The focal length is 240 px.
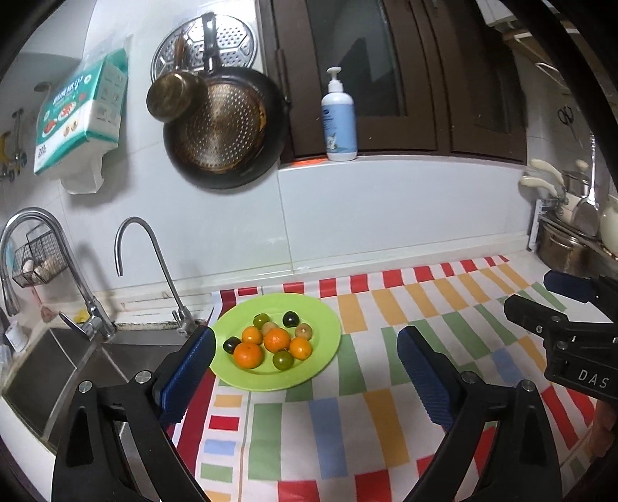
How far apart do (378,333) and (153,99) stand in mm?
503

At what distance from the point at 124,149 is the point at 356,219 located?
1.631ft

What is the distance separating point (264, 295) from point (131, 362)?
324 millimetres

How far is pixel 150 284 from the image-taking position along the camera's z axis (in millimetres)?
476

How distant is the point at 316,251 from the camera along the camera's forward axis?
0.47 meters

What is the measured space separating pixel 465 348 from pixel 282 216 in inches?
15.21

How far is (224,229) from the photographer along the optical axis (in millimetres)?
434

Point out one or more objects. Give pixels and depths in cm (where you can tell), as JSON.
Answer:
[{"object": "sink", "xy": [58, 371]}, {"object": "pump bottle", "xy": [339, 115], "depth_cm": 35.8}, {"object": "green plate", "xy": [321, 313], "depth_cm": 39.4}, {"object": "tissue pack", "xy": [81, 119]}]

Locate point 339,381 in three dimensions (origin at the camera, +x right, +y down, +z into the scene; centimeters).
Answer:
(4.4, 15.8, 28.4)

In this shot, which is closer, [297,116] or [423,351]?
[423,351]

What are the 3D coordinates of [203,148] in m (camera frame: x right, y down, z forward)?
(-0.165, -0.183, 0.325)

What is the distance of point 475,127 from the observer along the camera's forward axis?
0.41 metres

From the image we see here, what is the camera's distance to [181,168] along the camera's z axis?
348 mm

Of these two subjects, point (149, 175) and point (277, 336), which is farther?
point (149, 175)

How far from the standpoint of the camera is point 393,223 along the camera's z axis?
0.45 metres

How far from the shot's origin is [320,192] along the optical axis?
417mm

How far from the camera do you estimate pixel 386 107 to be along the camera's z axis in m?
0.41
